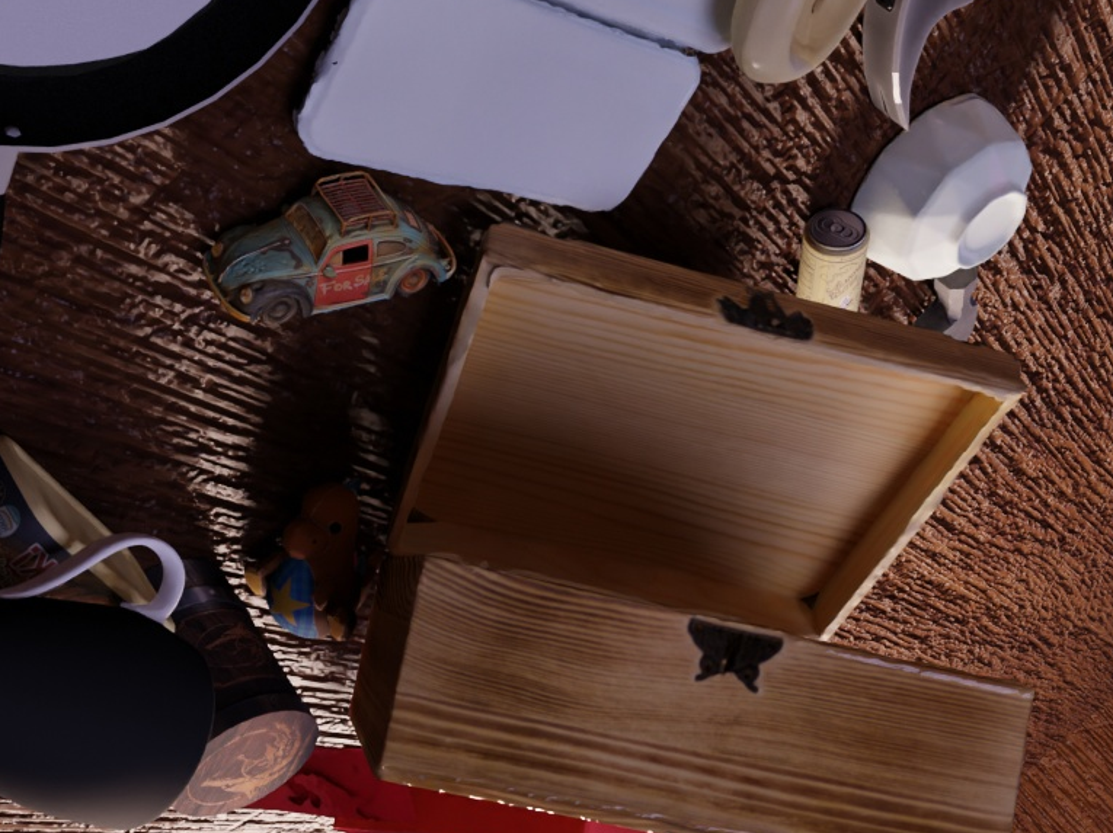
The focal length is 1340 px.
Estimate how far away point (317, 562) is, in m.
0.703
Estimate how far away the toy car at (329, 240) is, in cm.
56.7
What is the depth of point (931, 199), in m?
0.780
